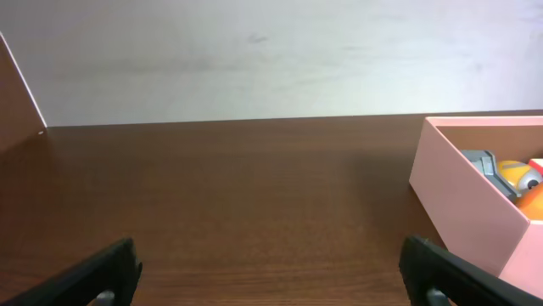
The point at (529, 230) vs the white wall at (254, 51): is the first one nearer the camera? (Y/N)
Y.
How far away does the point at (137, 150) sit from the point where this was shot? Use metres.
0.529 metres.
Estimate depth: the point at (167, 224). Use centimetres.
34.9 centimetres.
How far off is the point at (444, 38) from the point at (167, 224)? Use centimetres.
59.9 centimetres.
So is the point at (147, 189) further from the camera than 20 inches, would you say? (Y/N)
N.
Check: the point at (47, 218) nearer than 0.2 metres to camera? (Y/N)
N.
